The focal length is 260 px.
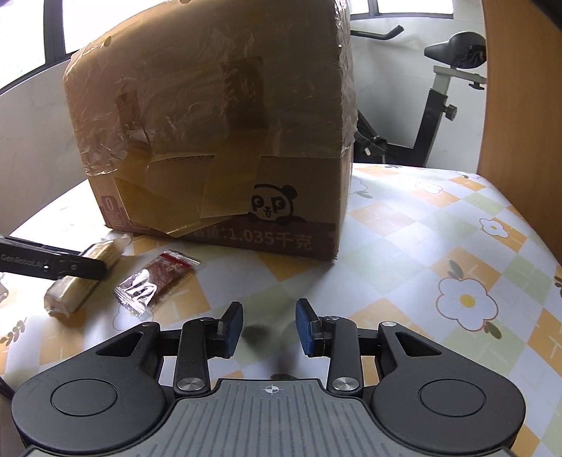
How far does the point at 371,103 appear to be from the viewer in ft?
3.62

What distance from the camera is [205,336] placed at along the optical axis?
0.296 feet

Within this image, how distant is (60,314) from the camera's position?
185 mm

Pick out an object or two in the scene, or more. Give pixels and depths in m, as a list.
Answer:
- red snack sachet [158,281]: 0.208 m
- table [439,243]: 0.213 m

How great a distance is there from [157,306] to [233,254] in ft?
0.26

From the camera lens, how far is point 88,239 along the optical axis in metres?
0.29

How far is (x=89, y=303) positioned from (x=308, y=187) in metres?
0.21

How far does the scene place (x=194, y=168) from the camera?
195mm

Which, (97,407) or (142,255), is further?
(142,255)

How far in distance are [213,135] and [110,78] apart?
0.12 meters

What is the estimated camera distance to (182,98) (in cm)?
16.2

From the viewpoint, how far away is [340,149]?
0.515 feet

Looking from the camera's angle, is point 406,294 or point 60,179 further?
point 60,179

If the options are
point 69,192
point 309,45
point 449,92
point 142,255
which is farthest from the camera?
point 449,92

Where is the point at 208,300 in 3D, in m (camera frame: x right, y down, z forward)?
(-0.046, 0.041, 0.190)

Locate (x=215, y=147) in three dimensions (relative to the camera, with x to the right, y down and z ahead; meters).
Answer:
(-0.039, -0.070, 0.179)

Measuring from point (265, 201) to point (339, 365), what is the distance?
0.15 m

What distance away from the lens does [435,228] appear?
233 millimetres
